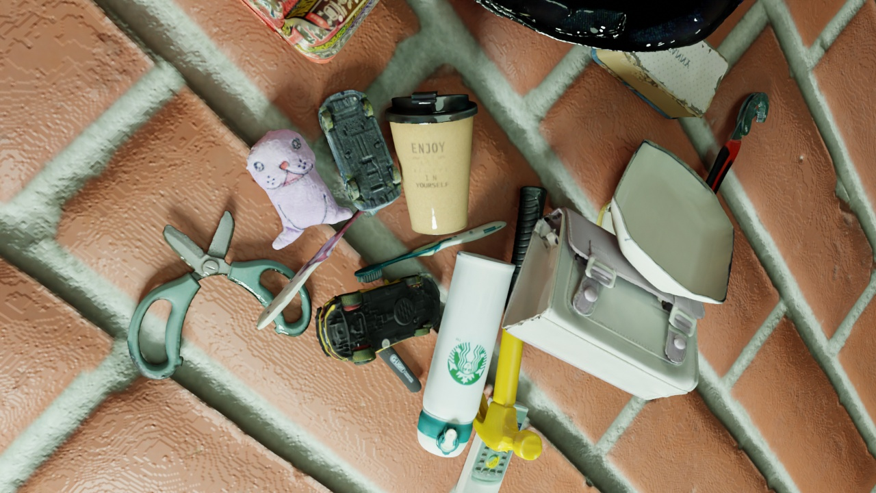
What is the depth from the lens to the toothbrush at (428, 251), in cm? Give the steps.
Opposite edges: (357, 280), (505, 221)
Actual span across the line of sight ≈ 17.6 cm
Span in the image = √((505 − 357)² + (280 − 221)²) = 159 px
Focal length ≈ 630 px
Distance from the camera = focal length × actual span / span in the image = 630 × 17.6 / 159 = 69.7 cm
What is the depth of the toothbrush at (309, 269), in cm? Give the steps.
Opposite edges: (361, 211), (256, 328)
Actual span across the line of sight ≈ 15.8 cm
Span in the image = √((361 − 256)² + (328 − 211)²) = 157 px
Distance from the camera = focal length × actual span / span in the image = 630 × 15.8 / 157 = 63.4 cm
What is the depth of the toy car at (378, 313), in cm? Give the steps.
Opposite edges: (317, 337), (440, 303)
Actual span across the line of sight ≈ 13.3 cm
Span in the image = √((440 − 317)² + (337 − 303)²) = 128 px
Distance from the camera = focal length × actual span / span in the image = 630 × 13.3 / 128 = 65.5 cm
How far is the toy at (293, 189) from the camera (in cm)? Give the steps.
Opposite edges: (270, 130), (312, 226)
Actual span across the line of sight ≈ 9.9 cm
Span in the image = √((312 − 270)² + (226 − 130)²) = 105 px
Distance from the camera = focal length × actual span / span in the image = 630 × 9.9 / 105 = 59.4 cm
